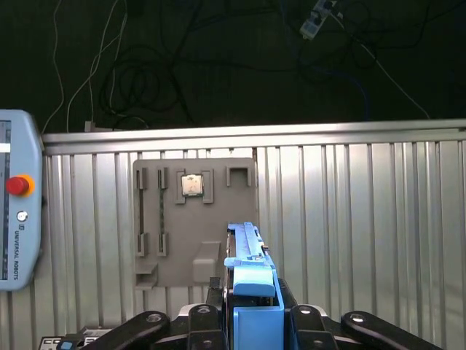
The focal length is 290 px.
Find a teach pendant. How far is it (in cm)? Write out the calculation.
Pixel: (14, 211)
Edges: (21, 110), (21, 288)
Apparent size = 288 - 110 = 178 px
Physical size: about 28.8 cm
Depth = focal length * physical size / apparent size = 290 * 28.8 / 178 = 46.9 cm
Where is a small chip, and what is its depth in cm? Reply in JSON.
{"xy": [191, 186], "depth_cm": 47.5}
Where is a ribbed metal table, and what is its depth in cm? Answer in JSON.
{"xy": [349, 219], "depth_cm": 49.7}
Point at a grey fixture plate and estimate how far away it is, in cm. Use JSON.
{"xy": [193, 219], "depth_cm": 48.5}
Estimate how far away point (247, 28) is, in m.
1.314
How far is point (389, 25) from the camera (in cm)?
132.1
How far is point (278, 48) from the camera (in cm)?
131.8
